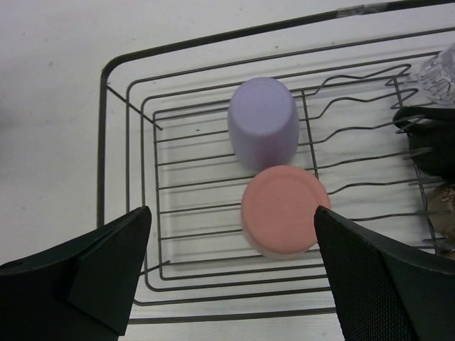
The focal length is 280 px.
the dish rack at 102,141 lateral offset from the jaws ... 0.122 meters to the left
the lavender cup at 262,121 L/R of the gripper ... right
the salmon-red cup at 284,209 separation from fingertips ... 0.054 meters
the lavender cup at 262,121 forward offset from the fingertips along the tool axis ... 0.096 meters
tool tip to the dish rack at 102,141 along axis ... 0.110 meters
